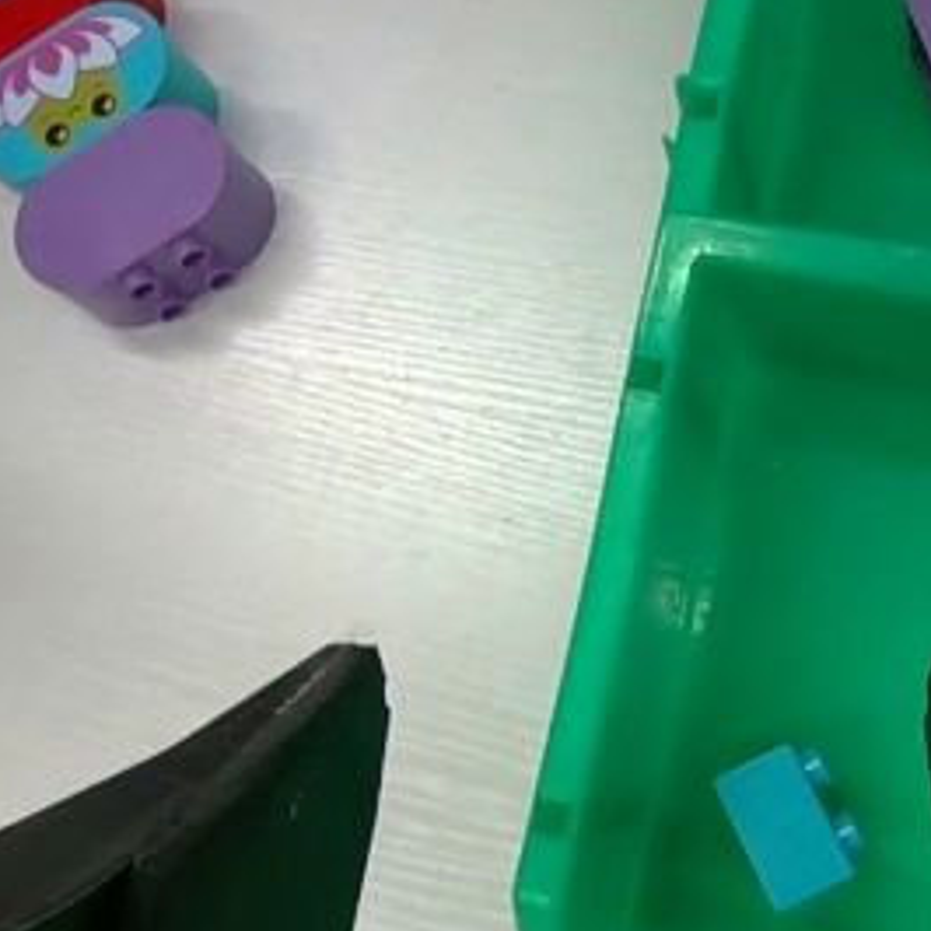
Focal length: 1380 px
camera proximity the purple brick at column 152, row 218 vs the blue lego at column 806, row 848 - The blue lego.
the blue lego at column 806, row 848 long side - 3.2 cm.
breadth of the purple brick at column 152, row 218 - 5.8 cm.
width across the blue lego at column 806, row 848 - 1.9 cm.
